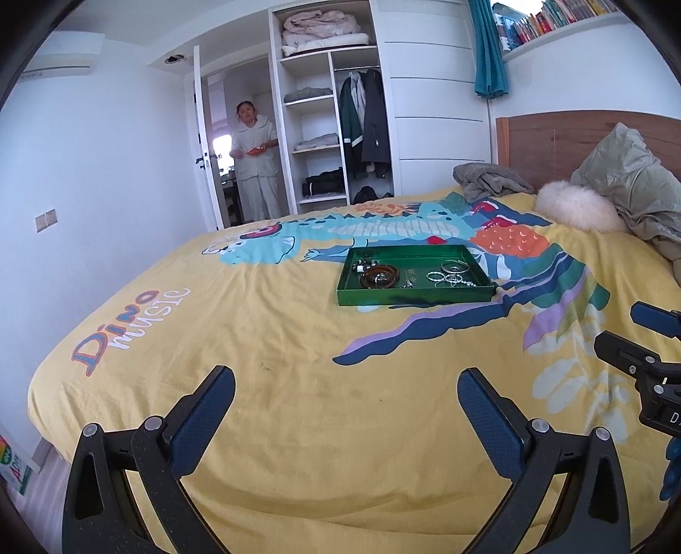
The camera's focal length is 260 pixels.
- Distance of the point at (321, 425) relative to the point at (161, 360) in m? A rough figure will do.
- 0.33m
- Please estimate how far the point at (430, 212) lies from the point at (278, 94). Measure in m. A rough figure will do.
- 1.35m
- Now determine: the point at (161, 360) or the point at (278, 94), which is farther from the camera?
- the point at (278, 94)
- Taking 0.7m as the threshold, is the point at (430, 212) beyond it from the camera? True or false?
- true
- how far apart the point at (348, 166) and the point at (502, 315)
Measure in m. A rough figure will do.
- 1.61m
- Of the point at (502, 315) and the point at (321, 425), which one is farther from the camera?
- the point at (502, 315)
